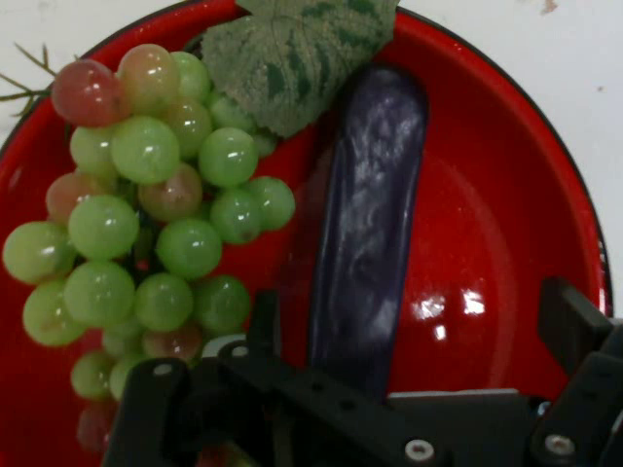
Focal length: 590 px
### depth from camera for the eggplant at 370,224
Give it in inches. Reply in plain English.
The depth of the eggplant at 370,224 is 8.0 inches.

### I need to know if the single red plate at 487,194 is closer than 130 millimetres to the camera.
Nope.

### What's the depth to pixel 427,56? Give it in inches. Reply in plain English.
The range from the camera to pixel 427,56 is 8.5 inches.

